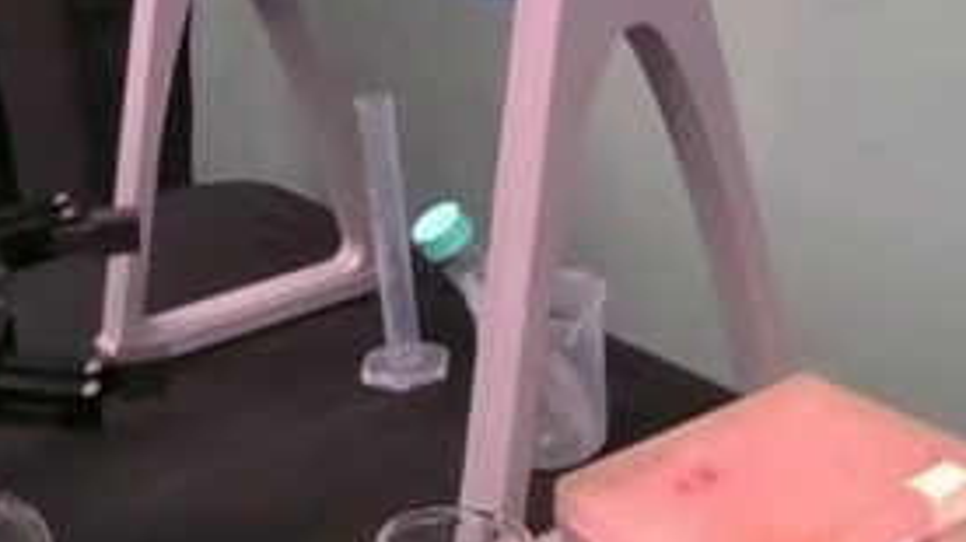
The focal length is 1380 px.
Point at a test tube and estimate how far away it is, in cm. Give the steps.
Location: (404, 365)
Edge pixels: (398, 140), (404, 388)
Apparent size = √((404 - 398)² + (388 - 140)²) = 248 px
Real size ≈ 11.6 cm
Depth = focal length × real size / apparent size = 1380 × 11.6 / 248 = 64.5 cm
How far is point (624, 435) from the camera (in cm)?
57.4
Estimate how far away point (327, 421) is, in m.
0.609
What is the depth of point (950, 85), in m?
0.775
